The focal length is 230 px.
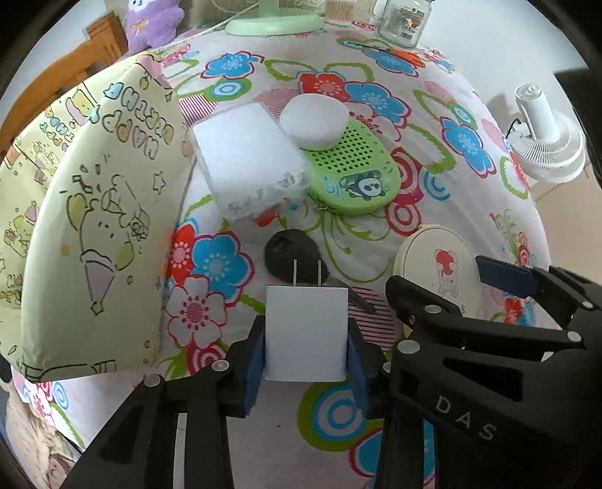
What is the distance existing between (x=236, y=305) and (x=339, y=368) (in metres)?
0.07

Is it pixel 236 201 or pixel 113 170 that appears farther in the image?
pixel 236 201

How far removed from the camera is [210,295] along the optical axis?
129 millimetres

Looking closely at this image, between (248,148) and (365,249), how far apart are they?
9.5 centimetres

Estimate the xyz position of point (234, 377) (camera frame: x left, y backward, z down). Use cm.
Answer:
(2.5, -7.3, 4.1)

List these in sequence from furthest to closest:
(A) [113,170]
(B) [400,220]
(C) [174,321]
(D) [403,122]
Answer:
(D) [403,122], (B) [400,220], (C) [174,321], (A) [113,170]

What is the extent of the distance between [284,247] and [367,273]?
0.174 feet

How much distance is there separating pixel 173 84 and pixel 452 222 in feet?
1.08

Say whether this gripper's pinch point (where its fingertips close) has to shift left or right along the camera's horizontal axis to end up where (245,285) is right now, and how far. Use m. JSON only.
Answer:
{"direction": "left", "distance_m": 0.033}

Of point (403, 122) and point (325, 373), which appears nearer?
point (325, 373)

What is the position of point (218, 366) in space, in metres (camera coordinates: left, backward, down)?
(0.031, -0.075, 0.038)

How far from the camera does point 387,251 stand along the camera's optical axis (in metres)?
0.14

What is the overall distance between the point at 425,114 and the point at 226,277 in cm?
25.2

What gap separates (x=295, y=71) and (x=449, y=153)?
184mm

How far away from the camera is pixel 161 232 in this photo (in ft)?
0.37

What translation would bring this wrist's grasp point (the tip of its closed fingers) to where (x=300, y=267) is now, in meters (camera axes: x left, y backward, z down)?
(0.002, -0.002, -0.032)

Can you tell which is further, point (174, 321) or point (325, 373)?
point (174, 321)

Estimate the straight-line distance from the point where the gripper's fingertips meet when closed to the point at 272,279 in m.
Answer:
0.03

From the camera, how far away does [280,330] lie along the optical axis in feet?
0.34

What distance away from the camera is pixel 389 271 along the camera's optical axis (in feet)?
0.46

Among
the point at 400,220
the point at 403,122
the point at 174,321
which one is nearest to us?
the point at 174,321

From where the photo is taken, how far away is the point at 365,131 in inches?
6.28

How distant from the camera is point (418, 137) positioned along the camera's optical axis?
0.573 ft

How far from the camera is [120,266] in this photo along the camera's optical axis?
77 mm

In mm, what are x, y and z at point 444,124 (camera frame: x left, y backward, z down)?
(-156, -186, -152)

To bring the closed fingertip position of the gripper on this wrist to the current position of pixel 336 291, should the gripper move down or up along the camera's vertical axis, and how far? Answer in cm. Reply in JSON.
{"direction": "up", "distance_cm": 2.1}

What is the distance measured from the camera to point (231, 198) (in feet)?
0.37
